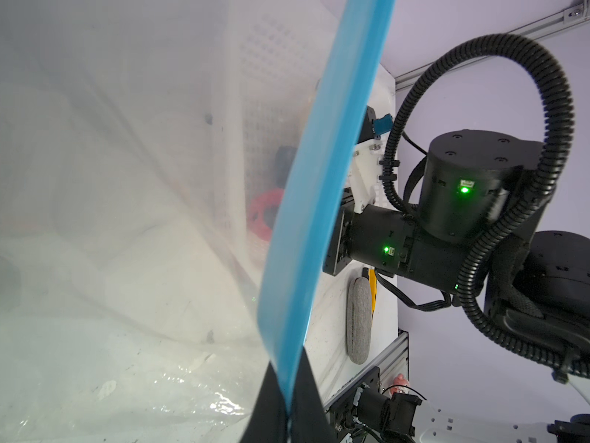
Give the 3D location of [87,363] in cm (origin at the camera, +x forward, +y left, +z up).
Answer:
(21.5, 18.2, -11.6)

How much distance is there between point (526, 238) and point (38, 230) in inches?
14.15

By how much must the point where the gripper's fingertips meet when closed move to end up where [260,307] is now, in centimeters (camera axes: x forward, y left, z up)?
(1.8, 1.3, 1.3)

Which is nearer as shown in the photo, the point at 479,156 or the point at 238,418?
the point at 479,156

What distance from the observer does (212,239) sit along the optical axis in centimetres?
30.3

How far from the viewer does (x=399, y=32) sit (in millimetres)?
574

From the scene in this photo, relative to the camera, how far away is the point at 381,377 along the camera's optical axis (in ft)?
2.117

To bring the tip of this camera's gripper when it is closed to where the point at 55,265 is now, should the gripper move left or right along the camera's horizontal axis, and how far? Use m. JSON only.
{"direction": "left", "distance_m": 0.194}

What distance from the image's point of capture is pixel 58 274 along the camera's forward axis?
0.201 metres

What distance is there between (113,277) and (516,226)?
1.061 feet

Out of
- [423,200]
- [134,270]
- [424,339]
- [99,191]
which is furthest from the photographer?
[424,339]

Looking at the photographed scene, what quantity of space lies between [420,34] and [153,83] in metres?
0.620

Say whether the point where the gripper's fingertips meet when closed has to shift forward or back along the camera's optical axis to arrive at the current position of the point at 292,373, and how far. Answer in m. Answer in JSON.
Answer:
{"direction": "back", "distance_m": 0.018}

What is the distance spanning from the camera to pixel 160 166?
0.260 m

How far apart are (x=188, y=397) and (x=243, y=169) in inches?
10.34

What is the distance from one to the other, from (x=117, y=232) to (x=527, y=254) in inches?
13.18

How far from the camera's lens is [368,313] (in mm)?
522

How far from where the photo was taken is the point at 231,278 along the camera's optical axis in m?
0.323

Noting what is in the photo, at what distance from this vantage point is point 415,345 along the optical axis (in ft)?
2.539

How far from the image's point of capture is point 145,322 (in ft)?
0.818

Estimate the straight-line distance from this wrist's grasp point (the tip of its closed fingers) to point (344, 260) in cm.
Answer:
16.4

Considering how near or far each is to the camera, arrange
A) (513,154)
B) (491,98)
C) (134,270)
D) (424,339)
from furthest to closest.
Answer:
1. (424,339)
2. (491,98)
3. (134,270)
4. (513,154)

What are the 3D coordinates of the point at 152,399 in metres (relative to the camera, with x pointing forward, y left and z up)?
(0.254, 0.146, -0.170)

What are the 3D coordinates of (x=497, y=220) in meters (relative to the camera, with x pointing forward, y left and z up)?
(0.170, -0.136, 0.001)

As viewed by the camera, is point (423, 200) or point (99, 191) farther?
point (99, 191)

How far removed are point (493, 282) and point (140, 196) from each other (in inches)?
12.26

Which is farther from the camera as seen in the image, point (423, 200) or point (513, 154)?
point (423, 200)
